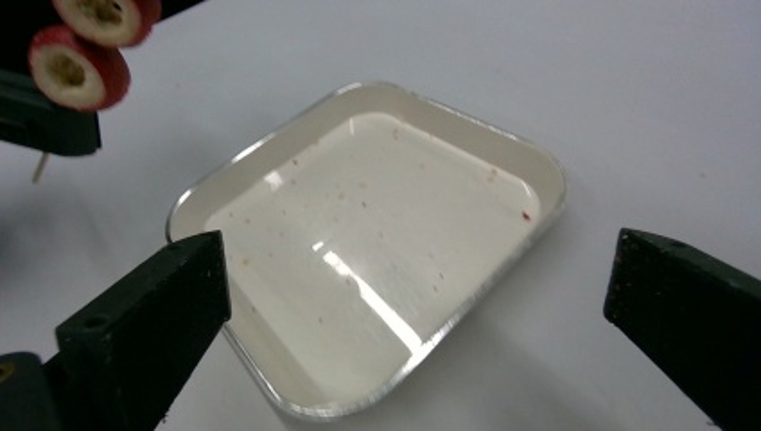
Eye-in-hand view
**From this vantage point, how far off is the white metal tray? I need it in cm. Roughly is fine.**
19

